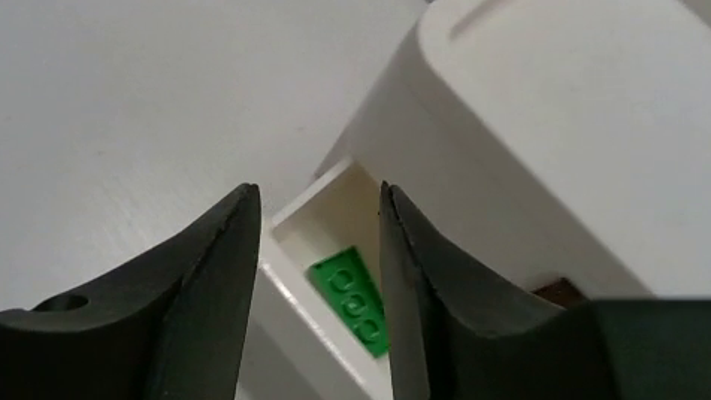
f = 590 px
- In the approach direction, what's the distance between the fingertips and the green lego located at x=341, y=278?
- Approx. 0.074 meters
